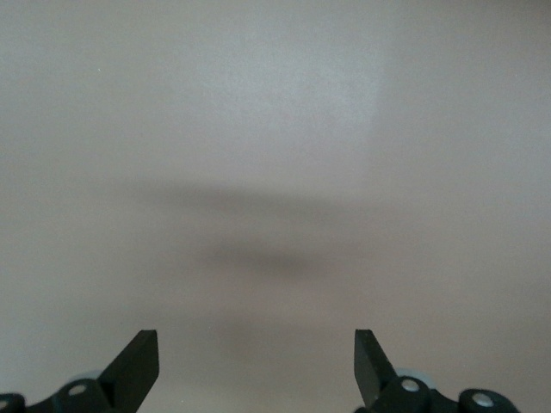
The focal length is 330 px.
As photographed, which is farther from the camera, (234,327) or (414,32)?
(234,327)

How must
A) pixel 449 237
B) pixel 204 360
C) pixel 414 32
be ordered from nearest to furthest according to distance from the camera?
1. pixel 414 32
2. pixel 449 237
3. pixel 204 360

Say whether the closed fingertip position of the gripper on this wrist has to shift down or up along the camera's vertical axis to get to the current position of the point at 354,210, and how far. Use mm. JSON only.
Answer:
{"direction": "up", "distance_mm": 62}

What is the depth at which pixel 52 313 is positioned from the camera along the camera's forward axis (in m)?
0.528

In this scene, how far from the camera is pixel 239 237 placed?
50.1 centimetres

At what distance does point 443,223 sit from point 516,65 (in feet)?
0.767

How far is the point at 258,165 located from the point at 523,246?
0.421 m

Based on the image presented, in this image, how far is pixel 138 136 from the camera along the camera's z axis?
0.469 metres

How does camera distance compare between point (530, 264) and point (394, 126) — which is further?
point (530, 264)

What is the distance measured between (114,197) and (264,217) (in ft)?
0.728

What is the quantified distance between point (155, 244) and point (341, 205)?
285 mm

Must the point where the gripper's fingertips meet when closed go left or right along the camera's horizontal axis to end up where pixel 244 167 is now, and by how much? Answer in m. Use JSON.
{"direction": "left", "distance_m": 0.039}

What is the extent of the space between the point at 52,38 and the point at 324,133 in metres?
0.385

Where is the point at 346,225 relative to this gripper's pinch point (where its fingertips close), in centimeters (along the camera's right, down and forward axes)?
(11.2, -3.9, 33.3)

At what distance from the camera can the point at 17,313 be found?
528 millimetres

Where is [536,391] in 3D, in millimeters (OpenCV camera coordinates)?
(438, 308, 562)

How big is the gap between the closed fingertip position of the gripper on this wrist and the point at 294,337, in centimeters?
40.1

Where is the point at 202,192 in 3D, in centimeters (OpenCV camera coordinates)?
(-11.0, -2.6, 48.6)

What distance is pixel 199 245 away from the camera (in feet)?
1.652

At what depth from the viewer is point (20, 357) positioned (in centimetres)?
54.5

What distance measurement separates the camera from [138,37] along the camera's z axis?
441 mm

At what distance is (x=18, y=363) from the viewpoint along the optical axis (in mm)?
547

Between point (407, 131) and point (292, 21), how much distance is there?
216mm

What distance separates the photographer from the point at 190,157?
0.475m

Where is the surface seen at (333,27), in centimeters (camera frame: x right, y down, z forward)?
(7.3, -24.2, 43.9)

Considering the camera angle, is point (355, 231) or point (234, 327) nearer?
point (355, 231)

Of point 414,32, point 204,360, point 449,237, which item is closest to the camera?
point 414,32
